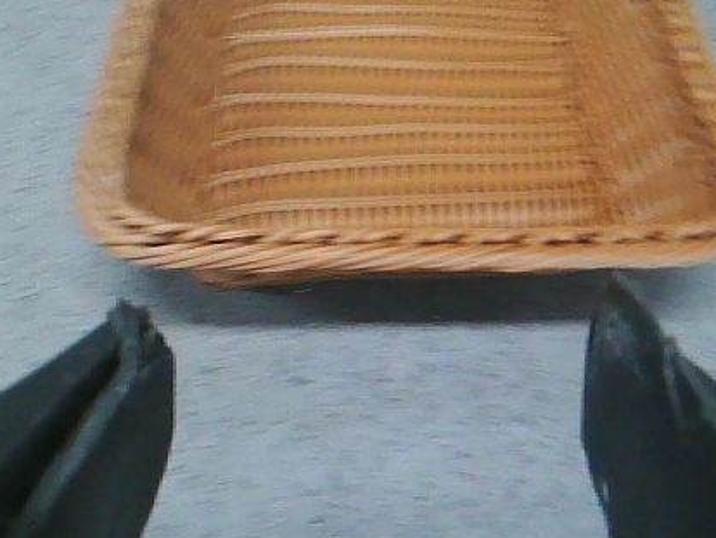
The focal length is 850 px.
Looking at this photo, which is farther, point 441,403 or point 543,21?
point 543,21

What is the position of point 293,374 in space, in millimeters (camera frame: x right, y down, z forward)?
(-24, 39, 327)

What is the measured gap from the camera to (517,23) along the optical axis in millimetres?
425

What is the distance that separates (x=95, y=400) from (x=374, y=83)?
32.4cm

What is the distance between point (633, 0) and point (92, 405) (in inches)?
13.84

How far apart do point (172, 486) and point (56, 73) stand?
0.218 meters

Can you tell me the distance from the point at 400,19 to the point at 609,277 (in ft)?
0.573

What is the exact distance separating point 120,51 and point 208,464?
0.159m

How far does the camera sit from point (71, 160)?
38.2cm

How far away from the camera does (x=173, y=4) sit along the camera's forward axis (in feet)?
1.208

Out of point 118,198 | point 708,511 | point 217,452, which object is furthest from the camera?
point 217,452

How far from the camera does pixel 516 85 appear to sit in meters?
0.397

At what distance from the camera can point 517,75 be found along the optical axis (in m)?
0.401

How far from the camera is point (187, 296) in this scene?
1.129ft

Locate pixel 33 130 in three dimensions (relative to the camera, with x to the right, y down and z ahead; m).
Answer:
(-0.147, -0.063, 0.392)

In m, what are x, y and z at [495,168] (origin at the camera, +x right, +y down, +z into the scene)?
(0.060, -0.044, 0.368)

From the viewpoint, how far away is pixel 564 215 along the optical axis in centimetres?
35.6

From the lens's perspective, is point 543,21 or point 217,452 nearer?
point 217,452

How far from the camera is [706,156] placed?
314mm

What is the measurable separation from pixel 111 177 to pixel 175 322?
7.1cm

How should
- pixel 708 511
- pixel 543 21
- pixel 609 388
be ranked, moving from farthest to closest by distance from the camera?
pixel 543 21 → pixel 609 388 → pixel 708 511

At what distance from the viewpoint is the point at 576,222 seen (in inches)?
13.94

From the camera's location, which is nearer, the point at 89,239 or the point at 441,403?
the point at 441,403
